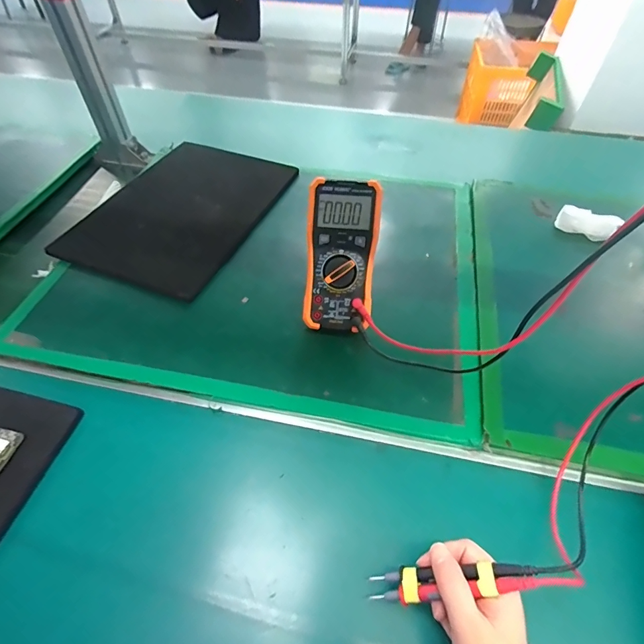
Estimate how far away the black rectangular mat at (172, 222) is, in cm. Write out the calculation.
Edges: (46, 253), (298, 170)
Actual span: about 43.6 cm
Span in the image = sqrt((298 - 46)^2 + (253 - 170)^2) = 265 px
Focal length: about 390 px
Depth = focal length * actual span / span in the image = 390 * 43.6 / 265 = 64.2 cm
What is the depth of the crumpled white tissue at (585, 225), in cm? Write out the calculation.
Edges: (556, 216), (616, 231)
Actual span: about 9.6 cm
Span in the image = sqrt((616 - 556)^2 + (231 - 216)^2) = 62 px
Depth = focal length * actual span / span in the image = 390 * 9.6 / 62 = 60.4 cm
